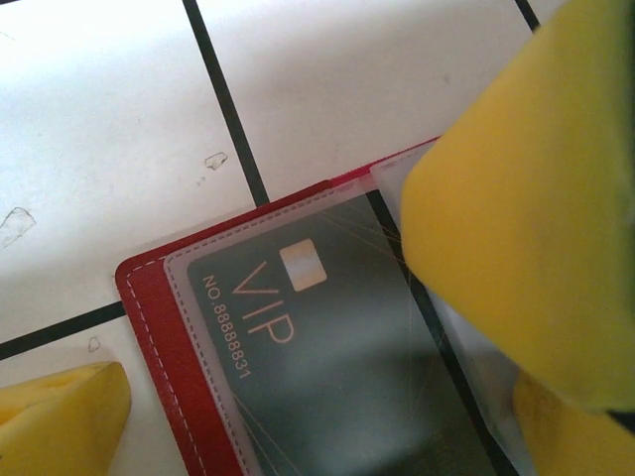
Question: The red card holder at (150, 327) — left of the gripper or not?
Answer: Yes.

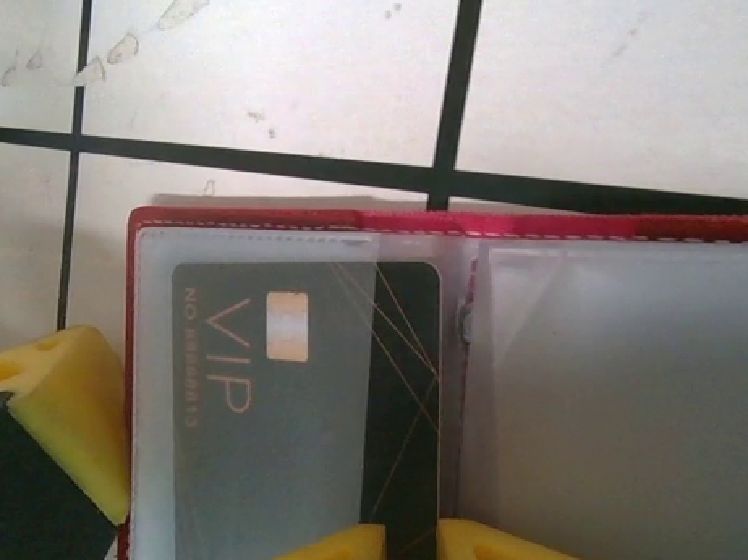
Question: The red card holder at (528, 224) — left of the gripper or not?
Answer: No.

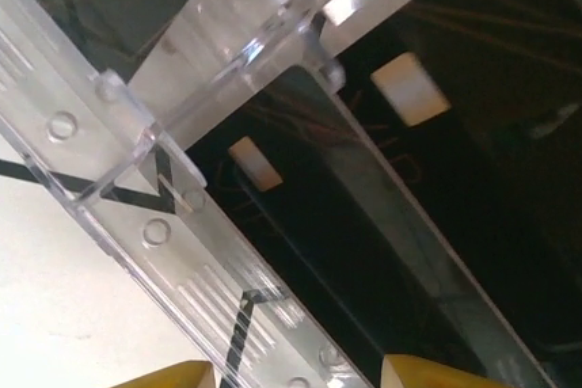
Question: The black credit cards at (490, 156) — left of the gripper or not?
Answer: No.

